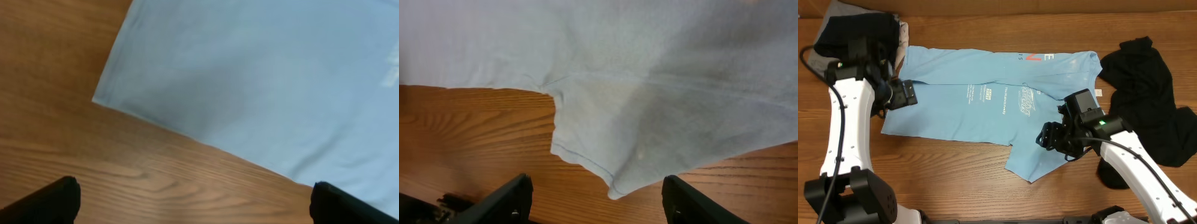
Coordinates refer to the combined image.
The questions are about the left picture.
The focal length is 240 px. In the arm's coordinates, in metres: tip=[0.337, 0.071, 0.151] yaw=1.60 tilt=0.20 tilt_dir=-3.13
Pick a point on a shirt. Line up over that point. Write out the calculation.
Shirt: at (278, 67)
Going straight down, the gripper lands at: (195, 98)
Gap right in the image ≈ 0.082 m
Gap up in the image ≈ 0.033 m
Image right, in the arm's axes = (cos(yaw), sin(yaw)) = (cos(1.60), sin(1.60)) = (-0.029, 1.000)
Image up, in the arm's axes = (-sin(yaw), cos(yaw)) = (-1.000, -0.029)
Move = gap right * image right + gap up * image up = 0.082 * (-0.029, 1.000) + 0.033 * (-1.000, -0.029) = (-0.035, 0.081) m
Goal = tip + move = (0.337, 0.071) + (-0.035, 0.081) = (0.302, 0.152) m
Length of the move = sqrt((-0.035)^2 + 0.081^2) = 0.088 m
Lined up before the move (within 0.02 m)? 0.088 >= 0.02, so no
